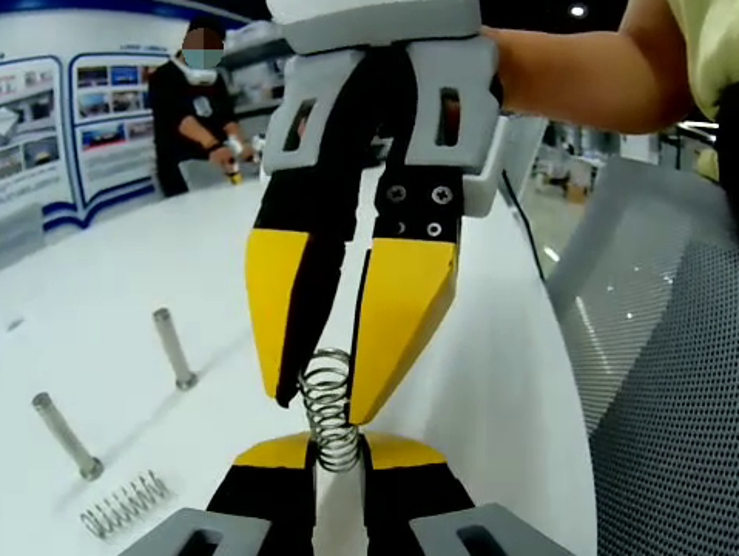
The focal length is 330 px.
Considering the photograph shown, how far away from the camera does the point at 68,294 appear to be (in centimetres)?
32.4

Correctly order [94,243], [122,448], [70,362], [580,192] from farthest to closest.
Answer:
[580,192]
[94,243]
[70,362]
[122,448]

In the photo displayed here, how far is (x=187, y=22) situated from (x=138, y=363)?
10.486 ft

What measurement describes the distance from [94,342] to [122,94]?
2455 mm

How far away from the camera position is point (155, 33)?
1635mm

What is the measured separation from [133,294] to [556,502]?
443 millimetres

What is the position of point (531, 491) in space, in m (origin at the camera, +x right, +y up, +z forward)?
(0.083, -0.103, 0.121)

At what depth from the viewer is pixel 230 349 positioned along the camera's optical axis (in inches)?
9.15

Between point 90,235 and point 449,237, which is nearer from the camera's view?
point 449,237

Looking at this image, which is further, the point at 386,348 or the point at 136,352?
the point at 136,352

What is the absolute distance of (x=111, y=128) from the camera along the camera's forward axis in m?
1.58

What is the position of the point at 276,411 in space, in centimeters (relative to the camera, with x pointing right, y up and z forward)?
(-5.4, -8.0, 17.8)

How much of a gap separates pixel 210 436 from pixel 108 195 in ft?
7.87

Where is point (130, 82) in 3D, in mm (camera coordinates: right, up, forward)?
(-1713, 1480, 1610)

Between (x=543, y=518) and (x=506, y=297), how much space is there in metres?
0.22

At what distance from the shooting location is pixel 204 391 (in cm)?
18.9

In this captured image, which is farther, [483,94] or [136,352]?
[136,352]

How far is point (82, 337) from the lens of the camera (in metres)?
0.23

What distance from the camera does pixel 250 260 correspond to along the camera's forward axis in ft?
0.29

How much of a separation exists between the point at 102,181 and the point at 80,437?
2336 mm

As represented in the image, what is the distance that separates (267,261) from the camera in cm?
8.6

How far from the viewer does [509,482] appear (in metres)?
0.13

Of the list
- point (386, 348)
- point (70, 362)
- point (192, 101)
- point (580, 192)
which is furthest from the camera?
point (580, 192)
